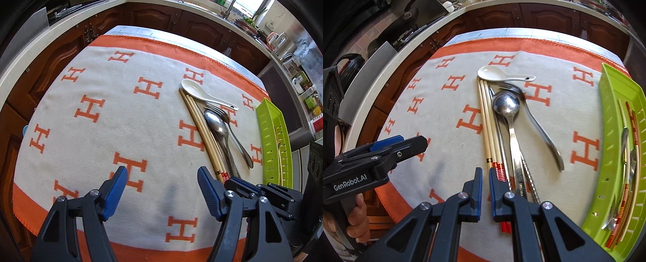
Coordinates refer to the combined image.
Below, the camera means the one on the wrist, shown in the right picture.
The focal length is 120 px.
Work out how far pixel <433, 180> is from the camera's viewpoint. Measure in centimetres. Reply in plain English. Relative to the camera, pixel <433, 180> sits at a depth of 17.3 cm.
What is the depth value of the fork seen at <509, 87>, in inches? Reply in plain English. Looking through the camera, the fork seen at <509, 87> is about 7.3 in away.
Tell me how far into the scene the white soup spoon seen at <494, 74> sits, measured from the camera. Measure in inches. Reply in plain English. In camera coordinates, the white soup spoon seen at <494, 74> has a depth of 8.0 in.
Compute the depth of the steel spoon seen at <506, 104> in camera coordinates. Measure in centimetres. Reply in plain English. Along the camera's viewing axis, the steel spoon seen at <506, 104> is 16.8 cm out.
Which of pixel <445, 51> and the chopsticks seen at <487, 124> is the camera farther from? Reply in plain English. Comparing the chopsticks seen at <487, 124> and pixel <445, 51>, the more distant object is pixel <445, 51>.
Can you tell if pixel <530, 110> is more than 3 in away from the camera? Yes
